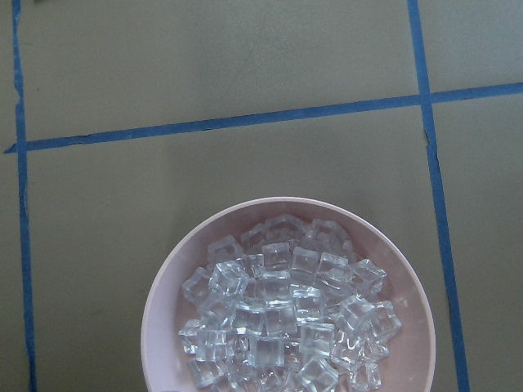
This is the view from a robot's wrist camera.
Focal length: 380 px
Input: Please estimate the real-world length of the ice located at (194, 287), taking its longest visible dimension. (in centimetres) Number only.
Output: 2.9
Input: For my lab report, what is the width of the ice located at (194, 287), in centimetres? Number only.
Output: 2.0
